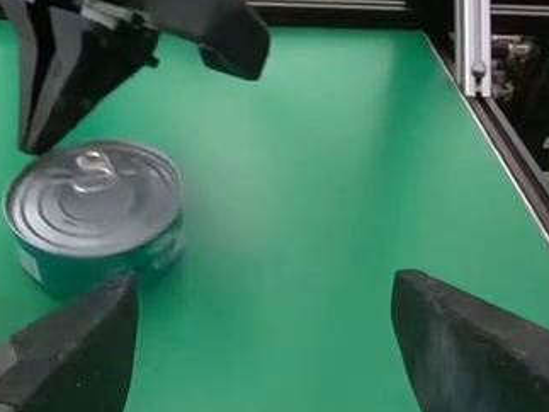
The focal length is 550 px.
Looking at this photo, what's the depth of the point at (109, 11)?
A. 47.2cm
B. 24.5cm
B
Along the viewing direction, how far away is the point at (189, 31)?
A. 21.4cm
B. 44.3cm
A
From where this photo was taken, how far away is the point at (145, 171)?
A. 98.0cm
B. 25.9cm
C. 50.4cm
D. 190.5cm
B
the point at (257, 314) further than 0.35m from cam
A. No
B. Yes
A
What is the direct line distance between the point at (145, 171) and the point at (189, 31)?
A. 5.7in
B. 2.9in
B
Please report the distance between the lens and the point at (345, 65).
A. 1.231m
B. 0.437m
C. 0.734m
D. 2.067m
B
